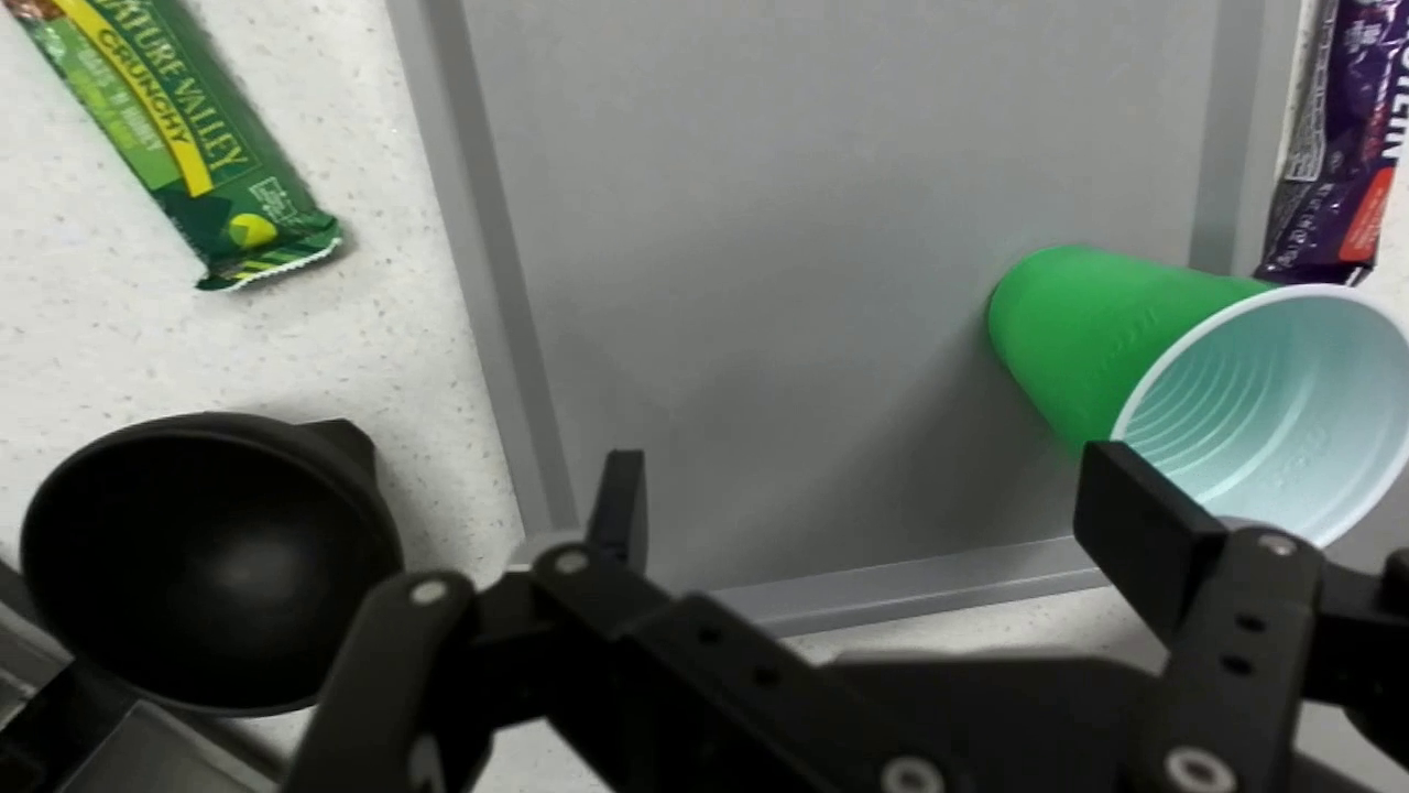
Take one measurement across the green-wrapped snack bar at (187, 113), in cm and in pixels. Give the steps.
Real size ~ 4.2 cm
Edges: (122, 158), (232, 83)
Size in the image = sqrt((232 - 122)**2 + (158 - 83)**2) = 133 px
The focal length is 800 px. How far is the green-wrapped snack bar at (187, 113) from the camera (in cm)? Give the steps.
Depth = focal length * real size / size in the image = 800 * 4.2 / 133 = 25.3 cm
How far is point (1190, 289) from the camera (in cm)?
22.8
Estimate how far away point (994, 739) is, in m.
0.082
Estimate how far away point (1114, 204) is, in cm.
31.6
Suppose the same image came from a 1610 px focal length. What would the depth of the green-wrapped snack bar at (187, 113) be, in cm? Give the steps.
Depth = focal length * real size / size in the image = 1610 * 4.2 / 133 = 50.8 cm
